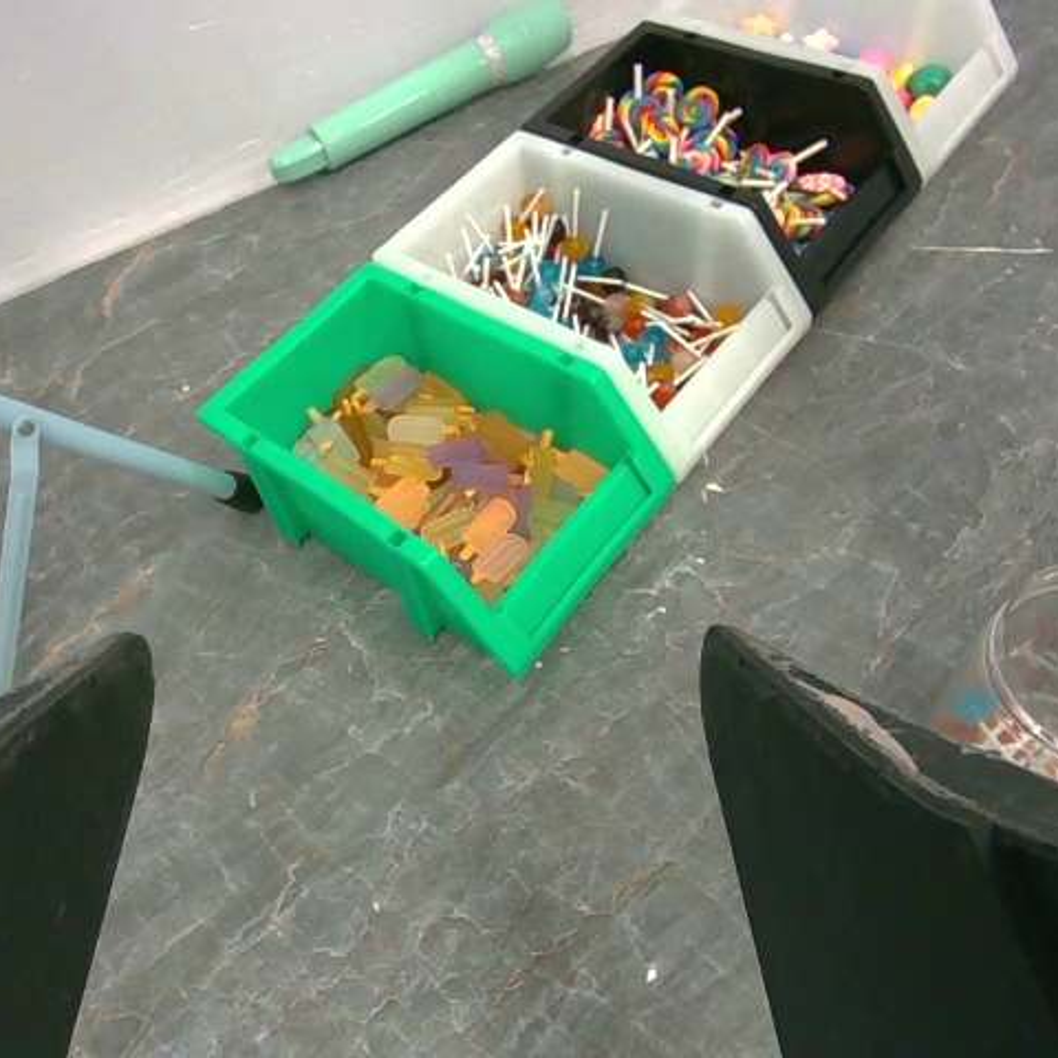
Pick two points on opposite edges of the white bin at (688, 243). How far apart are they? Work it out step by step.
Real size ≈ 18.6 cm
Edges: (470, 171), (764, 381)
Size in the image = √((764 - 470)² + (381 - 171)²) = 361 px
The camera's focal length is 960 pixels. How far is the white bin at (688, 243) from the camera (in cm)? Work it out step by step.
Depth = focal length × real size / size in the image = 960 × 18.6 / 361 = 49.5 cm
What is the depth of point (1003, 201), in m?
0.533
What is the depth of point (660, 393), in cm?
46.0
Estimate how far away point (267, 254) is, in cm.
61.2
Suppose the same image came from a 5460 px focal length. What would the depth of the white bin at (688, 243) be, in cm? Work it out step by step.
Depth = focal length × real size / size in the image = 5460 × 18.6 / 361 = 281.3 cm
